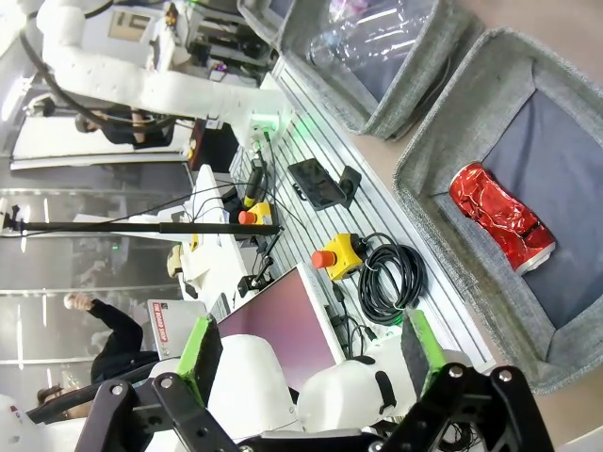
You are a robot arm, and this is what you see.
does the surface at (x=247, y=81) exceed 18 feet in distance from the camera
(yes/no)
no
What's the distance to the surface at (x=49, y=205) from the camera position? Tell me briefly.
Roughly 8.9 feet.
How far does the camera sit from the surface at (x=168, y=98)? Tell me briefly.
Approximately 2.5 feet.
